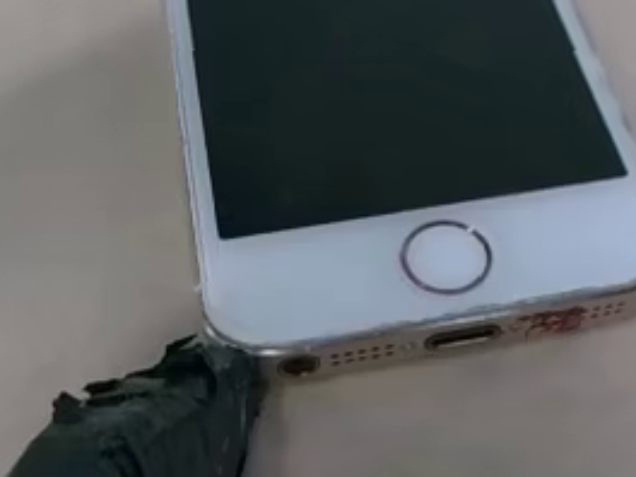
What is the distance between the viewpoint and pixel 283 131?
117 millimetres

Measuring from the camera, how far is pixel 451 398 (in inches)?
4.16

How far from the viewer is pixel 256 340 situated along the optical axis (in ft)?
0.330

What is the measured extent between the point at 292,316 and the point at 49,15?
6.9 centimetres

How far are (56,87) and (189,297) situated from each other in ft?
0.130

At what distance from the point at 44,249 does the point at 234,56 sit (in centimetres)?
3.3

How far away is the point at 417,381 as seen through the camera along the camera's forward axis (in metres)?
0.107

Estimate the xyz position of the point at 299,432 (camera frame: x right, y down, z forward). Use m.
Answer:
(-0.002, 0.021, 0.104)

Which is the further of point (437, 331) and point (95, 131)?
point (95, 131)

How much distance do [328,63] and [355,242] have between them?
0.028 metres

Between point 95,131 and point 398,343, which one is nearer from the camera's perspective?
point 398,343

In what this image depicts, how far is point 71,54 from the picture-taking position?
0.141 metres

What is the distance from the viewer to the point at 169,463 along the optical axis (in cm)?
7.7

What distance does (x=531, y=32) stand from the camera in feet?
0.413

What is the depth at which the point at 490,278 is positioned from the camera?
0.103 meters

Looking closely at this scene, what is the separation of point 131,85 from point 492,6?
1.97 inches

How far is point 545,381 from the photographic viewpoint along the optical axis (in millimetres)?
106

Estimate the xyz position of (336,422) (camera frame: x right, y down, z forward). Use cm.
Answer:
(0.2, 2.0, 10.5)

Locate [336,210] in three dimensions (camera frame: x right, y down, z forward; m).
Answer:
(0.002, -0.003, 0.110)

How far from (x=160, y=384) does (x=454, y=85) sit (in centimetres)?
5.6
